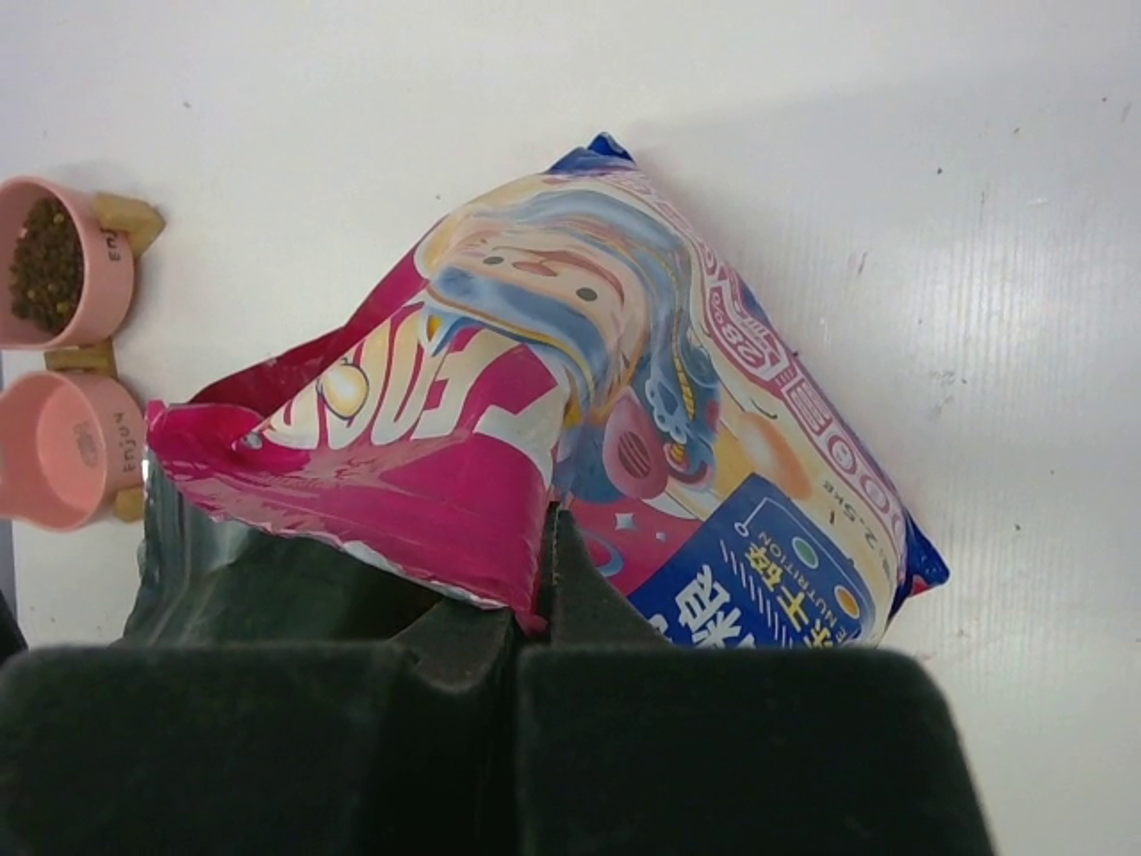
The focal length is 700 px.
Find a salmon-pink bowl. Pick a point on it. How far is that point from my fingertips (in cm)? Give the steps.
Where the fingertips would meet: pixel (546, 524), depth ~ 14.9 cm
Salmon-pink bowl: pixel (109, 263), depth ~ 52.0 cm
Ahead = object depth - fingertip depth = 52.0 - 14.9 = 37.1 cm
Right of the fingertips ~ -34.4 cm
Down from the fingertips ~ -14.6 cm
Distance = sqrt(ahead**2 + right**2 + down**2) = sqrt(37.1**2 + (-34.4)**2 + (-14.6)**2) = 52.7 cm
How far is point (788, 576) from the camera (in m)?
0.224
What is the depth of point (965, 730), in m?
0.396
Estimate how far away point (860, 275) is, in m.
0.389
